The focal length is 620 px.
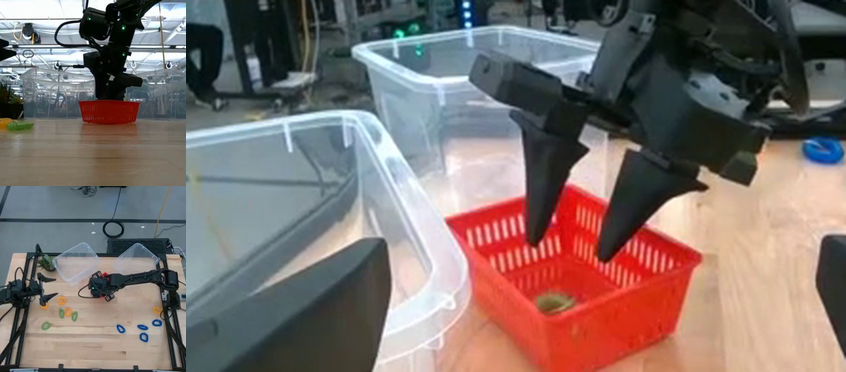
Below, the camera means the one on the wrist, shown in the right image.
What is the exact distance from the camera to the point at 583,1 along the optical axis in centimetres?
107.3

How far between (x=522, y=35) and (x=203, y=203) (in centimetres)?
34.2

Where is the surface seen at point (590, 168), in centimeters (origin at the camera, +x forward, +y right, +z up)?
(52.7, 6.5, 1.6)

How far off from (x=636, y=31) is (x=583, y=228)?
0.590 feet

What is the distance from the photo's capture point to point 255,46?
3.482m

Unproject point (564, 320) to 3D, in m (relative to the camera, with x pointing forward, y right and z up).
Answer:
(0.321, 0.026, -0.069)

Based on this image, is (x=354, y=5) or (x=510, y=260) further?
(x=354, y=5)

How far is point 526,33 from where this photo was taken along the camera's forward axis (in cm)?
60.0

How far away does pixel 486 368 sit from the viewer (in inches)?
14.47

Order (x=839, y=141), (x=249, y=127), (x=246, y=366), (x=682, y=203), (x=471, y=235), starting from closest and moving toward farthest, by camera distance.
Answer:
(x=246, y=366) → (x=249, y=127) → (x=471, y=235) → (x=682, y=203) → (x=839, y=141)

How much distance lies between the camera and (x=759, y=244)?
475mm

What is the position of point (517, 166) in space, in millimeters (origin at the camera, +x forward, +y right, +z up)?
(486, 2, 16)

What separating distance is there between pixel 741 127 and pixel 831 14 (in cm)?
88.0

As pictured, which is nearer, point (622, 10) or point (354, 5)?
point (622, 10)

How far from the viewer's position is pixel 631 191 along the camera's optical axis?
0.361 metres

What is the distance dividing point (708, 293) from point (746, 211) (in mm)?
140

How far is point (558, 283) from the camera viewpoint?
1.458 ft

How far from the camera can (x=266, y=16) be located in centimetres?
348.3

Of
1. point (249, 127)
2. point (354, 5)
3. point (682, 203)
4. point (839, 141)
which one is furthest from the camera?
point (354, 5)

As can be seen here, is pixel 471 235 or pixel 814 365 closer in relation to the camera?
pixel 814 365

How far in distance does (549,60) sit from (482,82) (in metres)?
0.280

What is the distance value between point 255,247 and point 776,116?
0.576 meters

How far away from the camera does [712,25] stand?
0.939 ft
